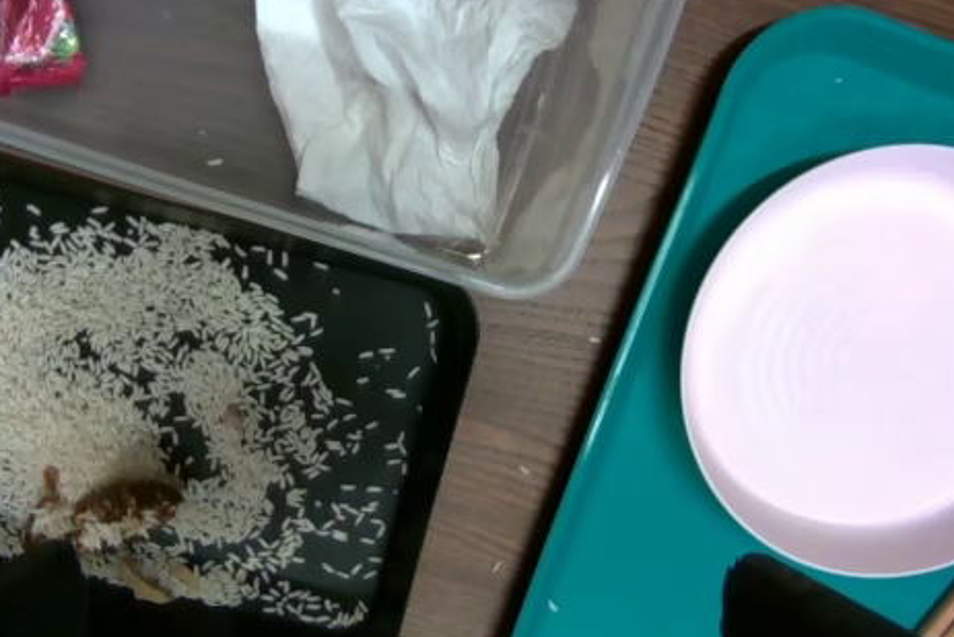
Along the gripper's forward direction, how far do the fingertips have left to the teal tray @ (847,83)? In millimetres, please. Looking down the gripper's axis, the fingertips are behind the teal tray @ (847,83) by 242mm.
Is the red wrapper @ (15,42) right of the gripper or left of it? The side of the gripper that the red wrapper @ (15,42) is on is the left.
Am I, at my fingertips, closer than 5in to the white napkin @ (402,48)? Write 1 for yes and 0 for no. 0
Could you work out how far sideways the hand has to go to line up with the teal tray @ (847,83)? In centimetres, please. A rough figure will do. Relative to the jaws, the side-to-side position of the teal tray @ (847,83) is 19cm to the right.
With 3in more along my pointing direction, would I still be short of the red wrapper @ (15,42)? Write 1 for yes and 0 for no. 1
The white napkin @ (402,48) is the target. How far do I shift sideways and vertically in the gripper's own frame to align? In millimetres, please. In the gripper frame, pointing the fingers straight at the white napkin @ (402,48) calls for a shift of 2mm to the left and 61mm up.
